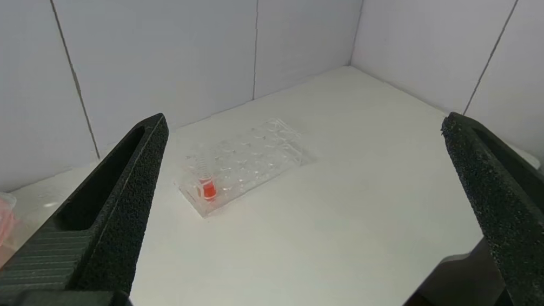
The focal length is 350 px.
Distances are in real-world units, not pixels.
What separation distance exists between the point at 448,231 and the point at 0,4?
0.789 m

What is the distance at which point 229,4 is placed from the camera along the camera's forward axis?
2.298 feet

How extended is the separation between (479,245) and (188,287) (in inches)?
20.30

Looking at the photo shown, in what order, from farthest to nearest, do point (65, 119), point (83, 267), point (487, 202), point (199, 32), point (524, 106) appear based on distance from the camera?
1. point (524, 106)
2. point (199, 32)
3. point (65, 119)
4. point (487, 202)
5. point (83, 267)

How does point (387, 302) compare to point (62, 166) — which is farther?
point (62, 166)

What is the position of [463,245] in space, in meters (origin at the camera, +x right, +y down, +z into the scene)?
(0.334, 0.162, 0.610)

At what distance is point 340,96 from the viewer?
949 millimetres

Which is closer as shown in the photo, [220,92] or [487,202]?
[487,202]

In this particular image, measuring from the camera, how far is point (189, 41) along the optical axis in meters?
0.692

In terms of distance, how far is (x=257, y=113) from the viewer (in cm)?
86.4

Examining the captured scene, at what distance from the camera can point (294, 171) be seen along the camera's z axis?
718 mm

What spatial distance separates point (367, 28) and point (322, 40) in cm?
14.5

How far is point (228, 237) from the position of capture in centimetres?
59.4

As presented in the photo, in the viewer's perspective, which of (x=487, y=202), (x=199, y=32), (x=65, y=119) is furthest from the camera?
(x=199, y=32)

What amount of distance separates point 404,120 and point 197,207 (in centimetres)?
56.4

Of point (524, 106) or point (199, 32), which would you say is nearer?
point (199, 32)

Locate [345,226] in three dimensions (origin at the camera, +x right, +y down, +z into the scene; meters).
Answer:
(0.130, 0.129, 0.626)

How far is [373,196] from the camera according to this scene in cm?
68.1

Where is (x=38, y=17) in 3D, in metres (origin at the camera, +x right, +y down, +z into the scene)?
(-0.345, -0.201, 0.505)

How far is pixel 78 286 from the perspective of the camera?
2.72 inches

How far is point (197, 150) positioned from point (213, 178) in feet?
0.306

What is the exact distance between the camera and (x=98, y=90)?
628 millimetres

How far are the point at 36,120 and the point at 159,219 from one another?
26.6cm
